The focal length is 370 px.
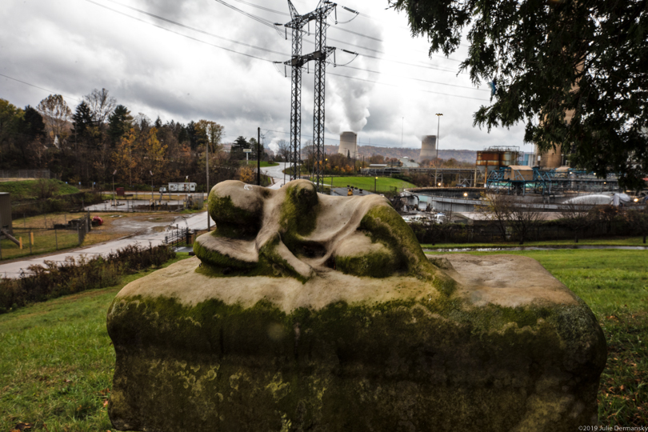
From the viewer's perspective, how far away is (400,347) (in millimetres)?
3264

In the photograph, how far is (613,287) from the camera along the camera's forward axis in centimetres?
945

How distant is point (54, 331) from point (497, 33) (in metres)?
11.4

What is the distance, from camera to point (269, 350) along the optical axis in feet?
11.5

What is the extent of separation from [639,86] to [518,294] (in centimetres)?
456

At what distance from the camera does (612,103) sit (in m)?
5.63

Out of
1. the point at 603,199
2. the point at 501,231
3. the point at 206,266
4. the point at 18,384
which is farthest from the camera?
the point at 603,199

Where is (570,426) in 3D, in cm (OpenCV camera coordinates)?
(205, 176, 307)

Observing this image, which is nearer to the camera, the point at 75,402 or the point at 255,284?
the point at 255,284

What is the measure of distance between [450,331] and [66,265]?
1979 cm

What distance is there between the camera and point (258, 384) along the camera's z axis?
3.53m

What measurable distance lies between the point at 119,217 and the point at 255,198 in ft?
130

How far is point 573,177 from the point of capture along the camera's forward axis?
57.5m

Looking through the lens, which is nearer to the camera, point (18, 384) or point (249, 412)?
point (249, 412)

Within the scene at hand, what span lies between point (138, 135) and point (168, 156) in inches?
242

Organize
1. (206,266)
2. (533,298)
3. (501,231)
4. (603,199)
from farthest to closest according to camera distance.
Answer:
1. (603,199)
2. (501,231)
3. (206,266)
4. (533,298)

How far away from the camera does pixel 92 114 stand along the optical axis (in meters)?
63.9

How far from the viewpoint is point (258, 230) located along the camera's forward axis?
4539mm

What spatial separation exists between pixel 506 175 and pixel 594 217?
32.0 meters

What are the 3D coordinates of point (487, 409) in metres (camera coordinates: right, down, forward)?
(1.43, 1.69, 3.22)

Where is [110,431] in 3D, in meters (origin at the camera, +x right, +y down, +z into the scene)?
(-2.51, 2.53, 4.33)

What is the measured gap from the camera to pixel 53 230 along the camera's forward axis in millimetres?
29391

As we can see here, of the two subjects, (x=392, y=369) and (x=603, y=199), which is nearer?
(x=392, y=369)
